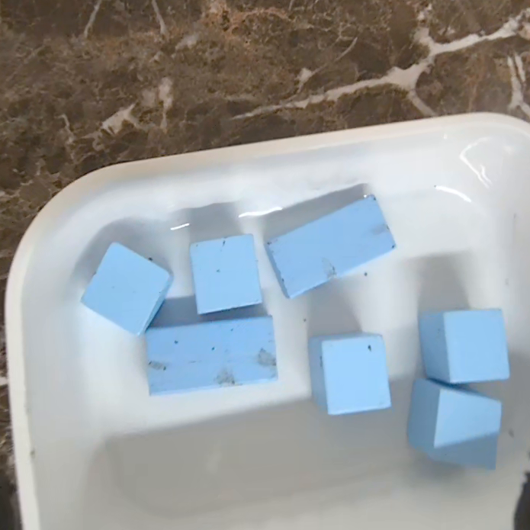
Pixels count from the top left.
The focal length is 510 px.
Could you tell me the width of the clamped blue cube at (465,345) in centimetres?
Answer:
3.9 centimetres
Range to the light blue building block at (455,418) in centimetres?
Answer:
23.0 centimetres
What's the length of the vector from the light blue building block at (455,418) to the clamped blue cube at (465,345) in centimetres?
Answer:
3.1 centimetres
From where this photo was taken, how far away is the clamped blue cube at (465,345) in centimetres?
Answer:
23.6 centimetres
